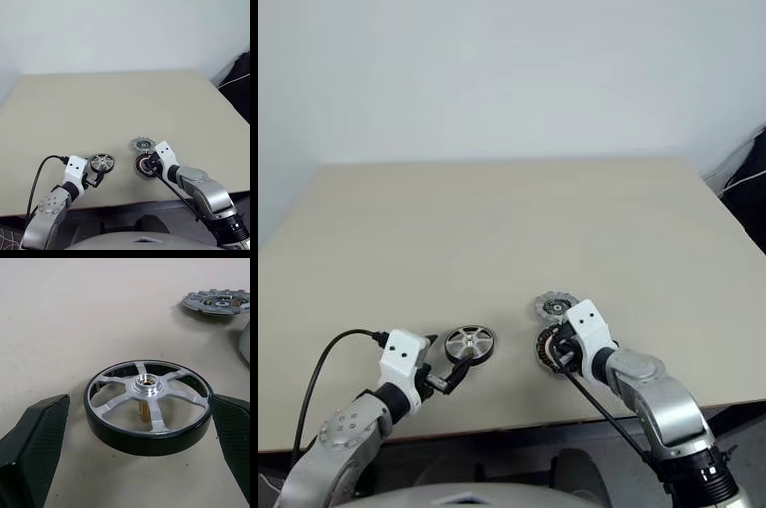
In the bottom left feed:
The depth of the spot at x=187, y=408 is 15 centimeters.
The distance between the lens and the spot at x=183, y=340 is 21 centimeters.
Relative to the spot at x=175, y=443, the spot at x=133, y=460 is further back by 2 centimeters.
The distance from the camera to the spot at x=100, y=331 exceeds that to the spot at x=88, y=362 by 3 centimeters.
